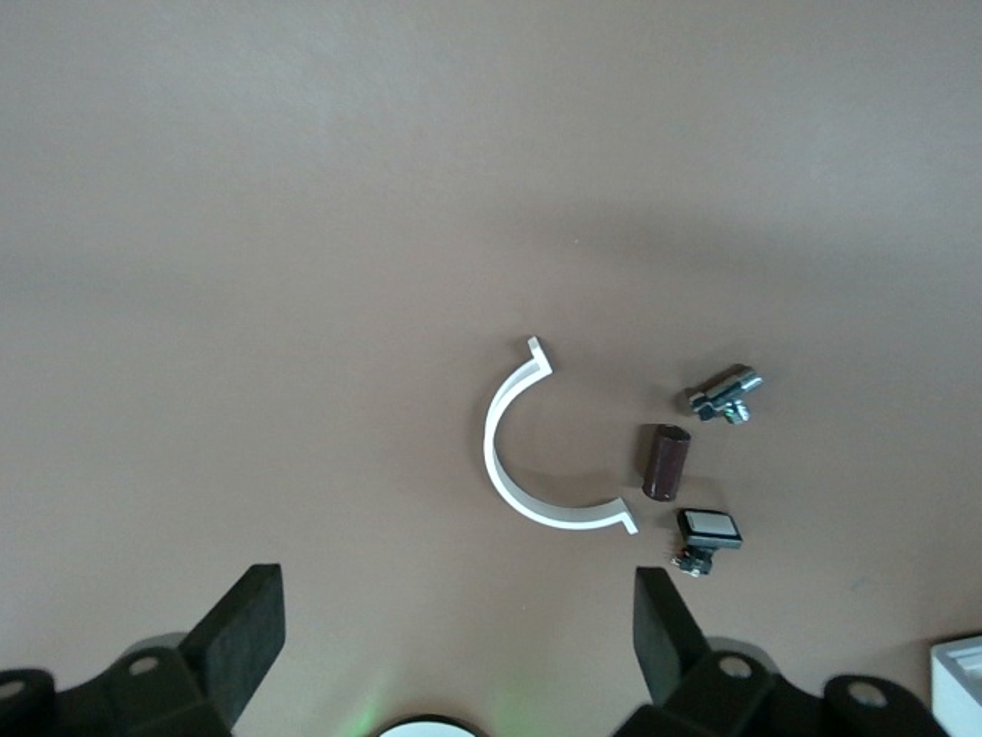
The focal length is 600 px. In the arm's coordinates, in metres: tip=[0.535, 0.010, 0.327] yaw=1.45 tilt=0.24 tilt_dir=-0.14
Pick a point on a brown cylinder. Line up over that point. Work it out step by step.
Brown cylinder: pixel (663, 476)
Spot straight below the gripper: (484, 316)
Offset right in the image: about 0.151 m
Offset up in the image: about -0.137 m
Image right, in the arm's axes = (cos(yaw), sin(yaw)) = (cos(1.45), sin(1.45)) = (0.121, 0.993)
Image up, in the arm's axes = (-sin(yaw), cos(yaw)) = (-0.993, 0.121)
Move = offset right * image right + offset up * image up = 0.151 * (0.121, 0.993) + (-0.137) * (-0.993, 0.121) = (0.154, 0.133) m
Target = tip + move = (0.535, 0.010) + (0.154, 0.133) = (0.689, 0.143) m
Distance to move = sqrt(0.154^2 + 0.133^2) = 0.203 m
Lined up already (within 0.02 m)? 0.203 >= 0.02, so no
